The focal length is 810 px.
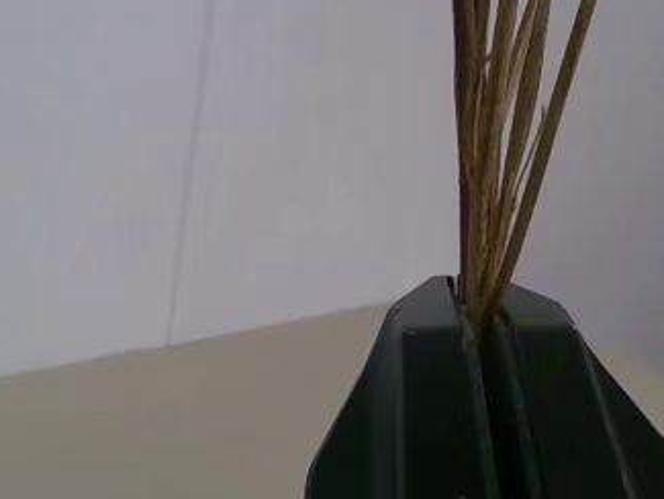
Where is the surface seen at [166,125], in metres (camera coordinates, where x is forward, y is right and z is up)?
(0.573, -0.115, 0.087)

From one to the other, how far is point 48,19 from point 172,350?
0.273 metres

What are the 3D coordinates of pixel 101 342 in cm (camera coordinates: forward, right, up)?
(59.5, -16.6, -6.8)

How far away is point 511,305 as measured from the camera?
0.266ft

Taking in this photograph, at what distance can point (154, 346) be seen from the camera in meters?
0.637

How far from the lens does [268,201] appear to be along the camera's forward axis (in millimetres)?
662

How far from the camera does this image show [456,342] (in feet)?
0.247

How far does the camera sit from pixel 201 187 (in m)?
0.612

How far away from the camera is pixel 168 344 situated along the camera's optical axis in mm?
649

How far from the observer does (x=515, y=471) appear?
66 millimetres

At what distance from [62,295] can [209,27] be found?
21.1cm

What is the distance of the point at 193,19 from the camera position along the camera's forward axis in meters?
0.559

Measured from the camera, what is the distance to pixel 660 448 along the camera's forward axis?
0.217ft

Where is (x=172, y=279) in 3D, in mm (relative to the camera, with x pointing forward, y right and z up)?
(621, -120, -23)
